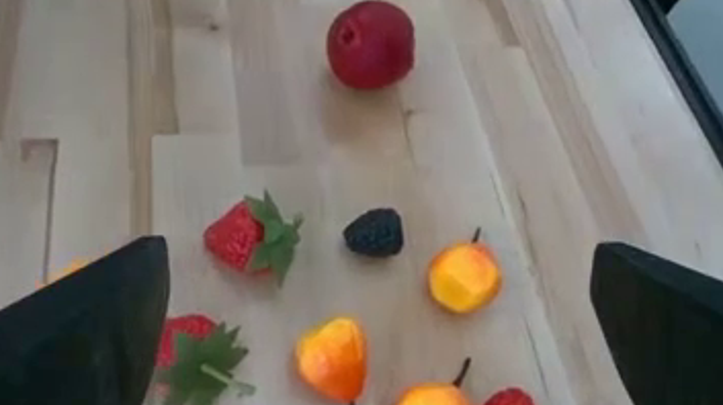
Would moving the gripper left take it away from the small fruit at <250, 238>?
[A] Yes [B] No
B
Which way does the red apple have to go in the picture to reach the small fruit at <250, 238>? Up or down?
[A] down [B] up
A
In the picture, would the small fruit at <250, 238> be moved right or left to get to the red apple?
[A] left [B] right
B
